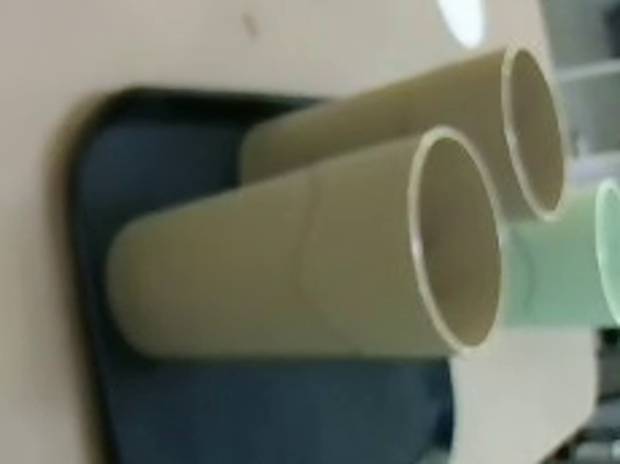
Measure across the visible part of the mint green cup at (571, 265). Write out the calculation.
Real span ≈ 7.6 cm
Opposite edges: (571, 192), (571, 325)
Span in the image = 325 - 192 = 133 px
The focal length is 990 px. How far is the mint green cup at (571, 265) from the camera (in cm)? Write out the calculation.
Depth = focal length * real span / span in the image = 990 * 7.6 / 133 = 56.6 cm
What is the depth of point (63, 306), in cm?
41.4
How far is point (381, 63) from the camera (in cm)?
67.2
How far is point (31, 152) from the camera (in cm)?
40.6
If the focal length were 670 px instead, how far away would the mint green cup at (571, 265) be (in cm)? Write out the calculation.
Depth = focal length * real span / span in the image = 670 * 7.6 / 133 = 38.3 cm
